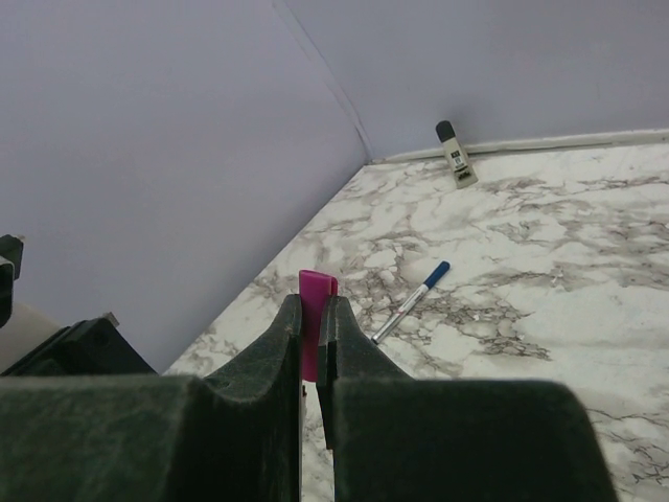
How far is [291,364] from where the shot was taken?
0.09 meters

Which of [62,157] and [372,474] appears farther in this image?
[62,157]

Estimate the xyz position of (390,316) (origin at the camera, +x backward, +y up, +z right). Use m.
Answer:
(-0.510, -0.078, 0.067)

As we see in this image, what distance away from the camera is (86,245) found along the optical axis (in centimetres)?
63.9

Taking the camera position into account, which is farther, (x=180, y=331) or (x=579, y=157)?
(x=180, y=331)

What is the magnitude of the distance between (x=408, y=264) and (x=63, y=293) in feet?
1.73

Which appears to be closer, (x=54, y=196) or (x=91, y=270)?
(x=54, y=196)

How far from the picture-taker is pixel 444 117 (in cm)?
73.2

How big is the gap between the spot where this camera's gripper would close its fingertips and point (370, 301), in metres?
0.41

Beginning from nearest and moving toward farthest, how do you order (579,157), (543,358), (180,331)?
(543,358), (579,157), (180,331)

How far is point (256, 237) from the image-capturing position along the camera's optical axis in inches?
31.92

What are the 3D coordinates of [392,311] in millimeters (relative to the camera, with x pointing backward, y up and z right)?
(-516, -73, 70)

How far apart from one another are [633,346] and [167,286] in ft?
2.18

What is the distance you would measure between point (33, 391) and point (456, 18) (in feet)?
2.24

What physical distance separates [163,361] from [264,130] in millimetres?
467

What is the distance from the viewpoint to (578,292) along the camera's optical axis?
39.6 centimetres

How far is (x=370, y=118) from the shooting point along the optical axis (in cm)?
86.2

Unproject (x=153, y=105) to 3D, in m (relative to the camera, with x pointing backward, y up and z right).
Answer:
(-0.670, 0.242, -0.301)

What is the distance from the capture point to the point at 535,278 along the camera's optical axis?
0.44 metres

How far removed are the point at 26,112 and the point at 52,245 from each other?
0.19 m

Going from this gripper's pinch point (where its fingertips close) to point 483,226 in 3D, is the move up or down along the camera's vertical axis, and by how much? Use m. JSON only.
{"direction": "up", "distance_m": 0.053}

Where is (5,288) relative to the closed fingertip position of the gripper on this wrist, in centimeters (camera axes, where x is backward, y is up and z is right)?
(-2.6, 0.3, -13.6)

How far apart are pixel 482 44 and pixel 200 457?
0.68 metres

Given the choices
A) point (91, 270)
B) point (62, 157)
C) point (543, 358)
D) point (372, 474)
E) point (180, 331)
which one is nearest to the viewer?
point (372, 474)

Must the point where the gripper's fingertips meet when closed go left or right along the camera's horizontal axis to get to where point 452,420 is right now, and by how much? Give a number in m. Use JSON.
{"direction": "right", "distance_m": 0.016}

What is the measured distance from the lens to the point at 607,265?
40.1cm

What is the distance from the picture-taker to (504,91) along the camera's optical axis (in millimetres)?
620
